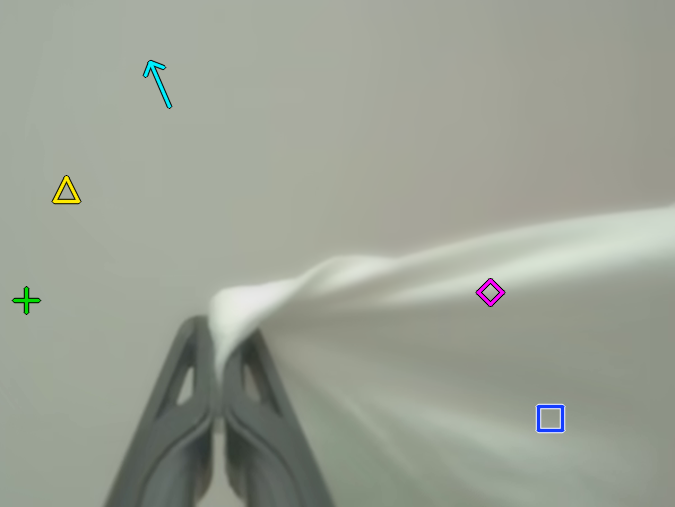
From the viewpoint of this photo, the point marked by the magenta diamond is fourteen centimetres away.
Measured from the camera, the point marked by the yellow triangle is thirty centimetres away.
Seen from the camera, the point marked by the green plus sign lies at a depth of thirty-two centimetres.
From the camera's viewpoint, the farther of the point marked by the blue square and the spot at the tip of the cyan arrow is the spot at the tip of the cyan arrow.
